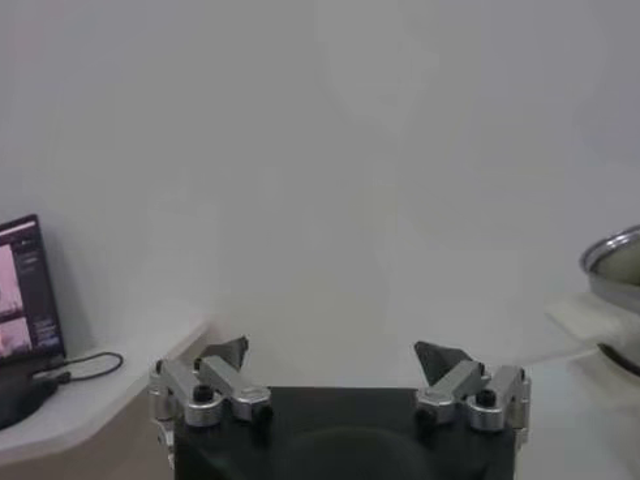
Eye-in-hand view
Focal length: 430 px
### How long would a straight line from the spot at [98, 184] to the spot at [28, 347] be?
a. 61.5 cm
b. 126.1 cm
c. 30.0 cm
c.

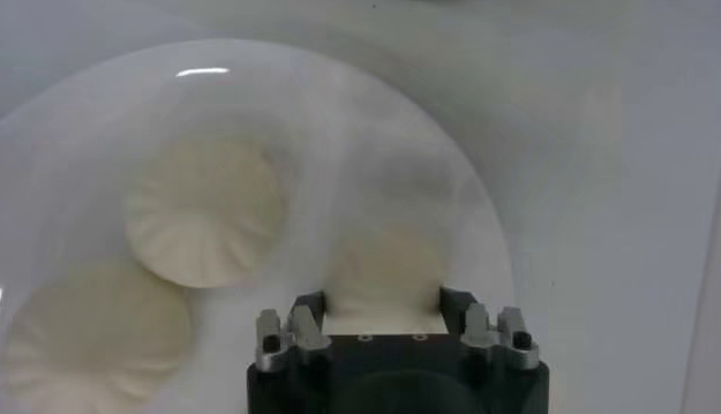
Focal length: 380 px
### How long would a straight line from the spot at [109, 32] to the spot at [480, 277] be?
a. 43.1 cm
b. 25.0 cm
b.

